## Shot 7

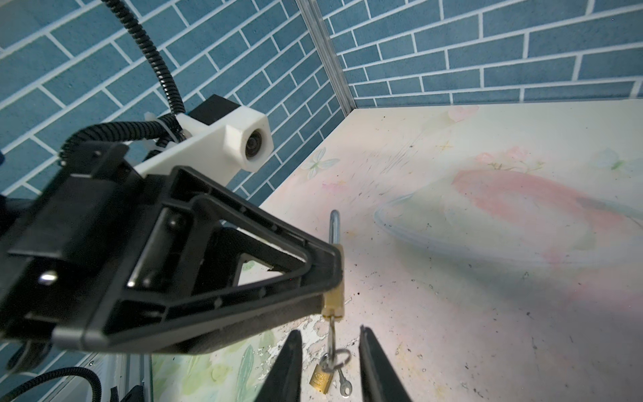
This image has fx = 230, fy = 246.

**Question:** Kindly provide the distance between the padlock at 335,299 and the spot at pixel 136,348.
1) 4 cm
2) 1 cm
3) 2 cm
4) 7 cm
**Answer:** 4)

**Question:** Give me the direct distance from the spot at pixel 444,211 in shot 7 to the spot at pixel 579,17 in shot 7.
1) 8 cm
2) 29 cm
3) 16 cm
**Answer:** 2)

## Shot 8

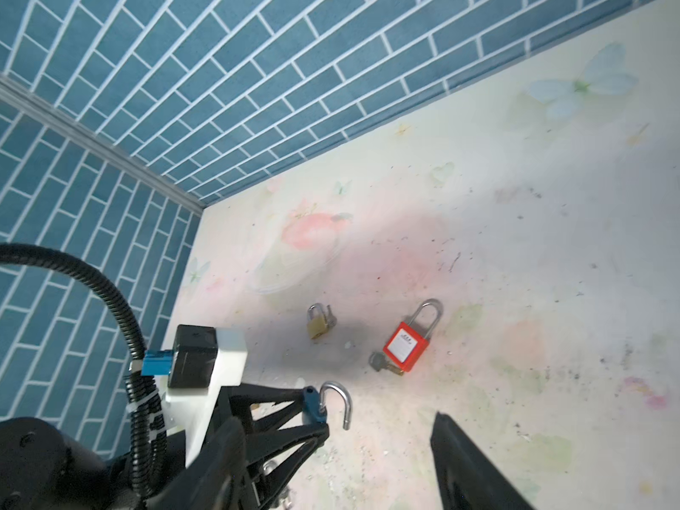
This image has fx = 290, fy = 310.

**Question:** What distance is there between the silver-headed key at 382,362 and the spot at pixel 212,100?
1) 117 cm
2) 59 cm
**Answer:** 2)

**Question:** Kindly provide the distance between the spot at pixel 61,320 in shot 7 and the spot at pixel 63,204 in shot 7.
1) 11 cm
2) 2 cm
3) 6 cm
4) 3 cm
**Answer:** 4)

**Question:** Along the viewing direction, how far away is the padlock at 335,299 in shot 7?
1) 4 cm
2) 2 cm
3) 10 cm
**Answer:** 3)

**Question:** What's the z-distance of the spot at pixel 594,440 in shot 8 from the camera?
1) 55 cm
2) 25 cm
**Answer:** 2)

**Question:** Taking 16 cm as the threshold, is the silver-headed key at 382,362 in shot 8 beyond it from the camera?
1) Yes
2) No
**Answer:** 1)

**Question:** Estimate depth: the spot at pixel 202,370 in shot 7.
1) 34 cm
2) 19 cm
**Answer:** 1)

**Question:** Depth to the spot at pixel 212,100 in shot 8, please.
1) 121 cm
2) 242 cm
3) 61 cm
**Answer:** 3)

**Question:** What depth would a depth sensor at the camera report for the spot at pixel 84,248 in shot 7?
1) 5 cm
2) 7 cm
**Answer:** 2)

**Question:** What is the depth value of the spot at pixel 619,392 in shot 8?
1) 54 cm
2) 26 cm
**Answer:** 2)

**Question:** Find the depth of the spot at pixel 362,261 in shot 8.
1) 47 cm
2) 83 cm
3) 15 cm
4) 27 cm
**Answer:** 1)

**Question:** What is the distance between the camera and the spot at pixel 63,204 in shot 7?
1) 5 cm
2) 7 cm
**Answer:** 2)

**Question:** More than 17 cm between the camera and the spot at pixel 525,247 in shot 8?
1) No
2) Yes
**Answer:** 2)

